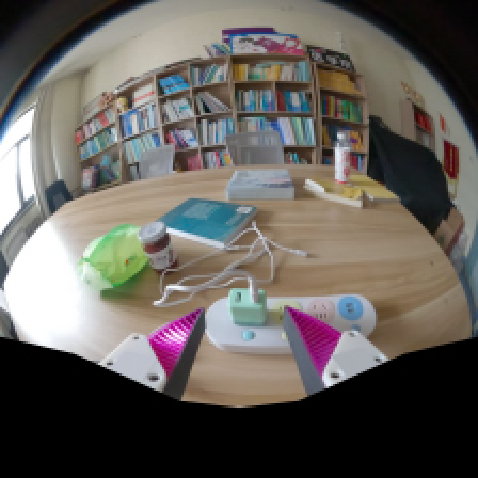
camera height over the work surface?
24.3 centimetres

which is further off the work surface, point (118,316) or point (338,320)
Point (338,320)

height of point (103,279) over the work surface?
4.9 centimetres

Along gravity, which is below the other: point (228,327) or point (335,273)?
Point (335,273)

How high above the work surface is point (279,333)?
3.2 centimetres

